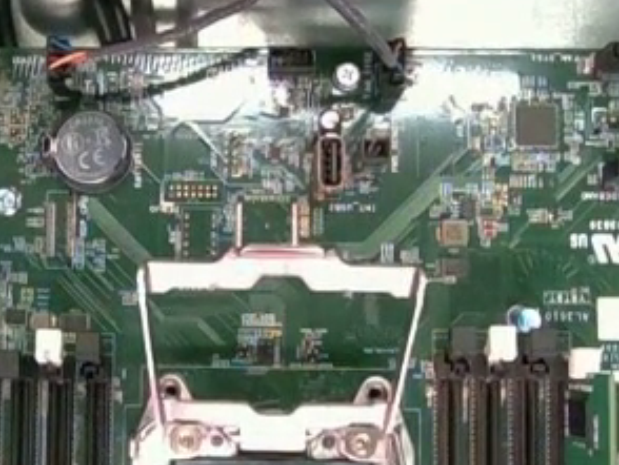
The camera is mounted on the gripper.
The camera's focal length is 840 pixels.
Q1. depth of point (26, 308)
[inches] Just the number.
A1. 8.8

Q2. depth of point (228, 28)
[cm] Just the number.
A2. 25.1

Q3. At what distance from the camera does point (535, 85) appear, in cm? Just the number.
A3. 24.0

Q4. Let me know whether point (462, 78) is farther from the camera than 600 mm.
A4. No.

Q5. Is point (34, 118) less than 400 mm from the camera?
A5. Yes.

